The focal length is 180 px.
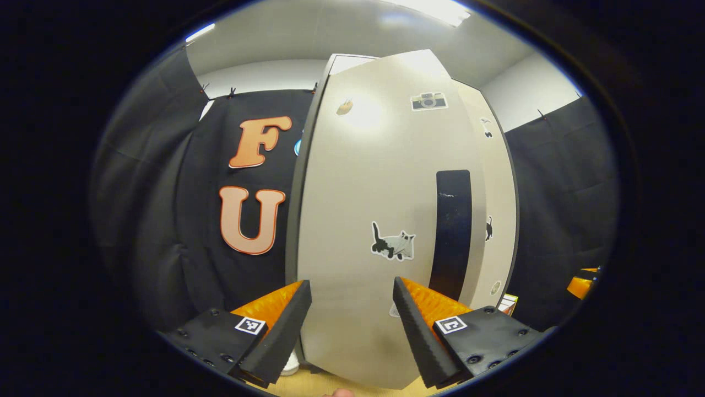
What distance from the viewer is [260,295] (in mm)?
603

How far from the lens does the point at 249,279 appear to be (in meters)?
0.601

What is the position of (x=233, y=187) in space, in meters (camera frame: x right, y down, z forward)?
(-0.502, -0.064, 0.622)

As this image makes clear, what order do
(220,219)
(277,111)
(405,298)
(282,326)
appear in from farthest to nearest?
(277,111) → (220,219) → (405,298) → (282,326)

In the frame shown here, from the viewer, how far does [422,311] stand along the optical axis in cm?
8.3

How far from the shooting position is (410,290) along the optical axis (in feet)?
0.379

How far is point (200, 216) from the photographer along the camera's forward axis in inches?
22.21

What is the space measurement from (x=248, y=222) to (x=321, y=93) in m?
0.595

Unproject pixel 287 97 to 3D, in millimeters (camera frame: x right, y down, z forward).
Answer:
(-356, -643, 764)

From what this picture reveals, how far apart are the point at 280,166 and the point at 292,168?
0.186 ft

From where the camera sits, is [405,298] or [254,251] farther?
[254,251]

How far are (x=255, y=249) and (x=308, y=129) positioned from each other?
58.7cm

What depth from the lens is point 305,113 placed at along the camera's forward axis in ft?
2.543

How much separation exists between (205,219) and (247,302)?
1.581ft

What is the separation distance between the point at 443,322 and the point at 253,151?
0.845 metres

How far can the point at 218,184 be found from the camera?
0.612 metres

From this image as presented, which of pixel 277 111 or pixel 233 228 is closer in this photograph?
pixel 233 228

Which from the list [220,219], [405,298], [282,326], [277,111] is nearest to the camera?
[282,326]

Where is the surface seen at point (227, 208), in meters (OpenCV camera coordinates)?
(-0.523, 0.036, 0.604)

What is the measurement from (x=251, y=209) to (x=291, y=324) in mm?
664

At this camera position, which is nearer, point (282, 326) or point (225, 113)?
point (282, 326)

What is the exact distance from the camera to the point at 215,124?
0.626 meters

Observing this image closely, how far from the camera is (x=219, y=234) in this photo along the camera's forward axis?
0.593 metres
